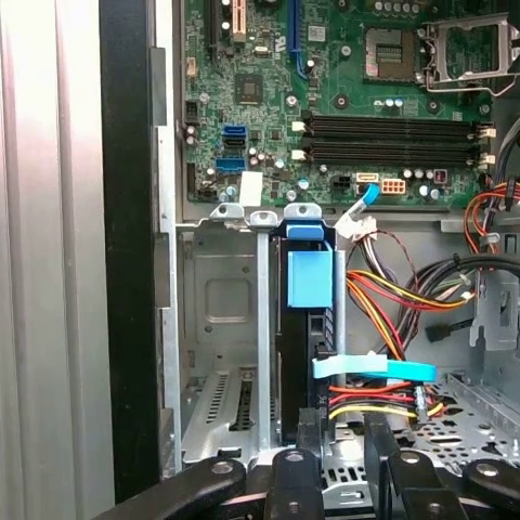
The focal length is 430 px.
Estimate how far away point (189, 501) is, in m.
0.09
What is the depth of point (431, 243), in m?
0.36
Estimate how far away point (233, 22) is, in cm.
30.8
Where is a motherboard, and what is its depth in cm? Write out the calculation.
Location: (309, 107)
Endpoints: (184, 104), (491, 104)
Size in pixels = 491 − 184 = 307 px
Real size ≈ 24.1 cm
Depth = focal length × real size / size in pixels = 430 × 24.1 / 307 = 33.8 cm
